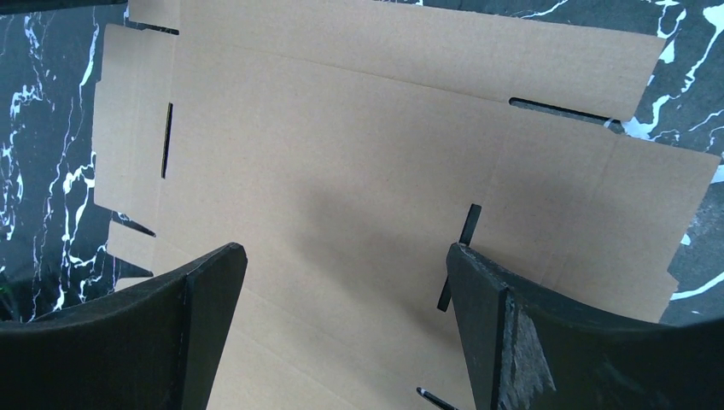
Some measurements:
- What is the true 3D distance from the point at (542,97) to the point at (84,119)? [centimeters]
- about 32.0cm
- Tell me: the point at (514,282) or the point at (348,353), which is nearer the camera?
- the point at (514,282)
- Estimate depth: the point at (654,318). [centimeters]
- about 12.8cm
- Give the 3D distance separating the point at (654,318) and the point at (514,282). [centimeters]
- about 7.1cm
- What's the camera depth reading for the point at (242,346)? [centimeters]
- about 22.4cm
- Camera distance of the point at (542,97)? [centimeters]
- about 13.8cm
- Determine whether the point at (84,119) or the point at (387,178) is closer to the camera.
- the point at (387,178)
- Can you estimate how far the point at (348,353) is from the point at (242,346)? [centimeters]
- about 7.5cm
